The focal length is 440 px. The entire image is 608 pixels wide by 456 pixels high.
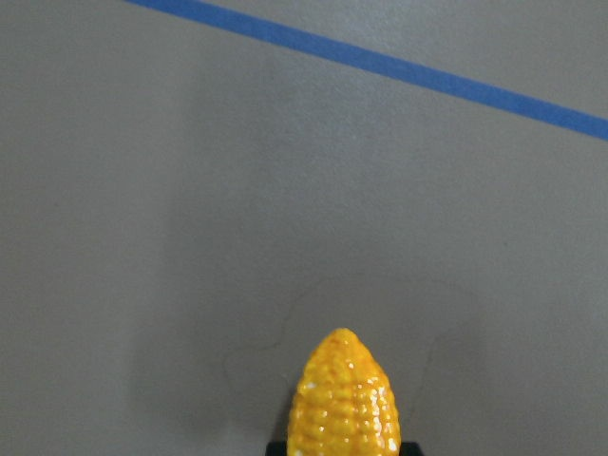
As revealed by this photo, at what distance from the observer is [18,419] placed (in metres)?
0.172

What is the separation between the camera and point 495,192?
0.201 metres

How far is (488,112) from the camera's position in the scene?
207 millimetres

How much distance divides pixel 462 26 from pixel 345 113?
0.074 meters

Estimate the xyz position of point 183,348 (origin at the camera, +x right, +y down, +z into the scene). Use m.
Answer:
(-0.050, 0.050, 0.181)

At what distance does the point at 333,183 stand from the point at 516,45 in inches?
4.53

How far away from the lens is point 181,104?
0.197m

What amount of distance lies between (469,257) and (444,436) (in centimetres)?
7.6

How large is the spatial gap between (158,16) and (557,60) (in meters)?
0.192

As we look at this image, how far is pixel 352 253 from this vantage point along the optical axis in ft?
0.629

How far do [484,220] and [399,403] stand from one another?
3.48 inches

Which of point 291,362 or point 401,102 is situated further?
point 401,102

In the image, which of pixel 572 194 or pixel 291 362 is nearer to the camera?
pixel 291 362

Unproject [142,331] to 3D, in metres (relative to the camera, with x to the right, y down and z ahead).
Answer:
(-0.066, 0.043, 0.181)

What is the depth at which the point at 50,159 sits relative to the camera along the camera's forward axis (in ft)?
0.620

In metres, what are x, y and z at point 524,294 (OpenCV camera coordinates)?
(0.098, 0.030, 0.194)

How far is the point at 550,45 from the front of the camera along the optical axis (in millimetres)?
215

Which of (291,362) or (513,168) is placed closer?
(291,362)

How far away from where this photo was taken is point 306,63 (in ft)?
0.670

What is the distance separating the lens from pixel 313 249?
191mm

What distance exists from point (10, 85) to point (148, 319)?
0.396 ft
